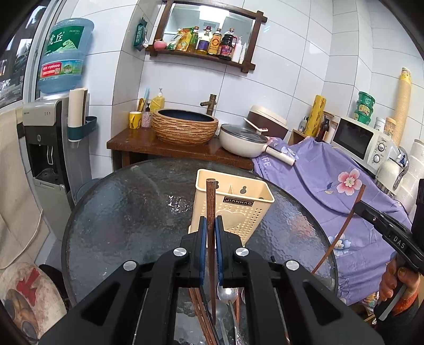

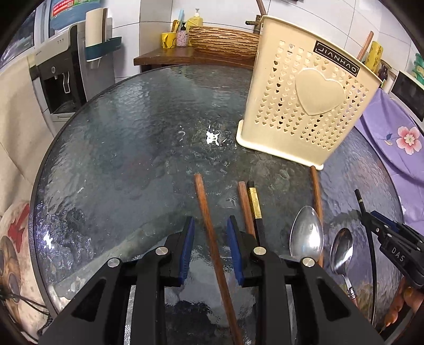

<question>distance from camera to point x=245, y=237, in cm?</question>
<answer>about 9.0cm</answer>
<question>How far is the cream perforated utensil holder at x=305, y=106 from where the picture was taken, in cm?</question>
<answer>about 13.5cm</answer>
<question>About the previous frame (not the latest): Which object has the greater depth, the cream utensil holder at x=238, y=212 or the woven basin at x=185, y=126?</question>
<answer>the woven basin</answer>
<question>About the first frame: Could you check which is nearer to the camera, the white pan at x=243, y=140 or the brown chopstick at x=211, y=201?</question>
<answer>the brown chopstick</answer>
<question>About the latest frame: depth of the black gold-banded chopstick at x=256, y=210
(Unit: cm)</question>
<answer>about 14.0cm</answer>
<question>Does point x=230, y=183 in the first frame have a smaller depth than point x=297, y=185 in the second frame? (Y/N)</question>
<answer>N</answer>
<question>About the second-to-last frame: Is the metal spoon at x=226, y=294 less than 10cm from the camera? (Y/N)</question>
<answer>N</answer>
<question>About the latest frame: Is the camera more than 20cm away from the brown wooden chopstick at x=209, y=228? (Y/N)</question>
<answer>N</answer>
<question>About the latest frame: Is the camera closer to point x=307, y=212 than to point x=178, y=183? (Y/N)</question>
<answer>Y</answer>
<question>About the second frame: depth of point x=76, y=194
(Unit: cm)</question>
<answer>about 12.9cm</answer>
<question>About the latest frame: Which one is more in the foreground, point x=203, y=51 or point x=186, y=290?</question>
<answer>point x=186, y=290</answer>
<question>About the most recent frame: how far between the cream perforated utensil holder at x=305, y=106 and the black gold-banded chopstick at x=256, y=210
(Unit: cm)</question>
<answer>about 11.6cm</answer>
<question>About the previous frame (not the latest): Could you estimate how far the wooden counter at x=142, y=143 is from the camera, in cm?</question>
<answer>about 76.1cm</answer>
